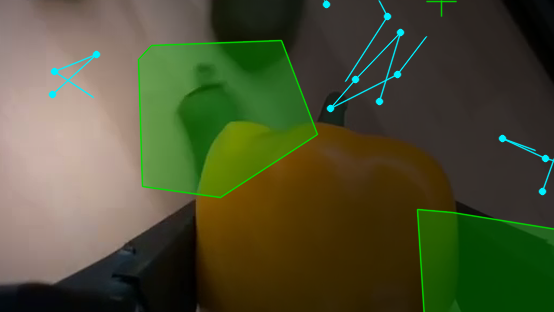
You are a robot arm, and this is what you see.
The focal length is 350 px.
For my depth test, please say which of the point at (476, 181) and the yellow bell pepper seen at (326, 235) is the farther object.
The point at (476, 181)
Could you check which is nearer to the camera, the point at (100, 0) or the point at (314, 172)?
The point at (314, 172)
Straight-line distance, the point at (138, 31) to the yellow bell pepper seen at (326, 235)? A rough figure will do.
8 in
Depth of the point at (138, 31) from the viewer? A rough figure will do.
9 in
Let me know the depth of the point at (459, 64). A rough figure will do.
8 in
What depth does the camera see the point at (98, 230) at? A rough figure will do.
9 in
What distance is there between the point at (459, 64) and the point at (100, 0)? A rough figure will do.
9 in
